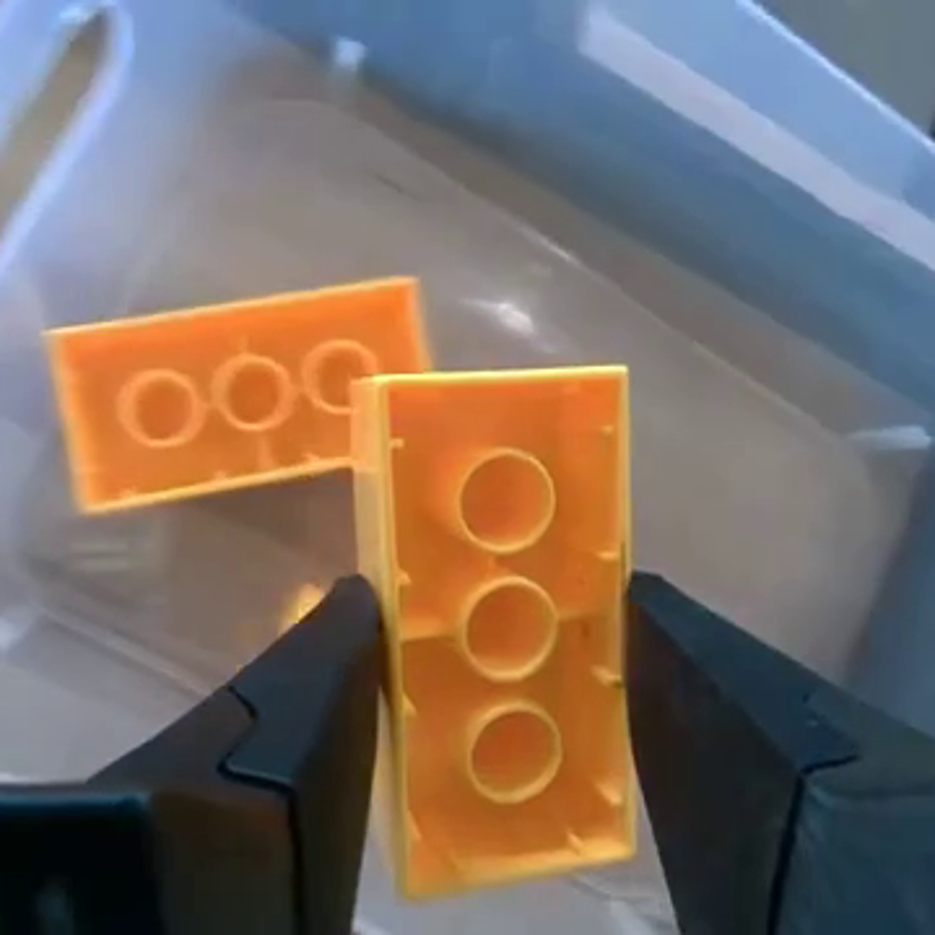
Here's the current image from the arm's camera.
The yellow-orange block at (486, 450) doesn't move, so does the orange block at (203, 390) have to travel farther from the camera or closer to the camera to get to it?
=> closer
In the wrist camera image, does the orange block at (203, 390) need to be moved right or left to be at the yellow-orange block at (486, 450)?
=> right
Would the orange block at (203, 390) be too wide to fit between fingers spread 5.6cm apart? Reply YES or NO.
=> NO
